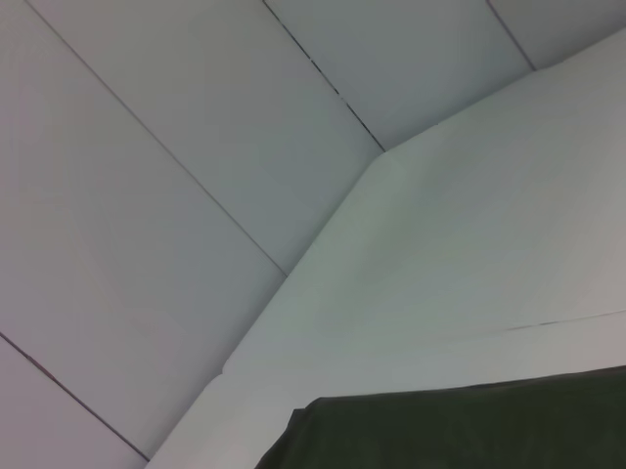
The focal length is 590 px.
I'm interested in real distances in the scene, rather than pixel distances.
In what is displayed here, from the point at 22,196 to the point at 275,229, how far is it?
0.424m

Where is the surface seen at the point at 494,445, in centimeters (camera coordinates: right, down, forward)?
(12.1, 14.4, 41.2)

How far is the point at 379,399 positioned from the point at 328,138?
0.738 metres

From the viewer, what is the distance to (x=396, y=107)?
3.841 feet

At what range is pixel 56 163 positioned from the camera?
88.8 cm

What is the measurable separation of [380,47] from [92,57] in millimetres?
494

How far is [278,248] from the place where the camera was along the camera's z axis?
43.10 inches

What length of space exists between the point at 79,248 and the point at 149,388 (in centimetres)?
23.5

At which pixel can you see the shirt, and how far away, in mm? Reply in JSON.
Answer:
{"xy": [469, 430], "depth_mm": 440}

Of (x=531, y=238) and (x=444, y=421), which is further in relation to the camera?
(x=531, y=238)

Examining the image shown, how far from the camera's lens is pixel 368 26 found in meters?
1.066

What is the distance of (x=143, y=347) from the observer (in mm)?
914

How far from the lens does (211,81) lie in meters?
1.068

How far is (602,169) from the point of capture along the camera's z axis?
593 millimetres

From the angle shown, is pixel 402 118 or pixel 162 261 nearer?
pixel 162 261

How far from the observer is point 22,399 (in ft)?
2.636

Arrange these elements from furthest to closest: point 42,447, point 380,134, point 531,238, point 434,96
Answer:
1. point 380,134
2. point 434,96
3. point 42,447
4. point 531,238

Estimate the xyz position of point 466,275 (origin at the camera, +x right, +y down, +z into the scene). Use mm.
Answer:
(155, 40, 621)
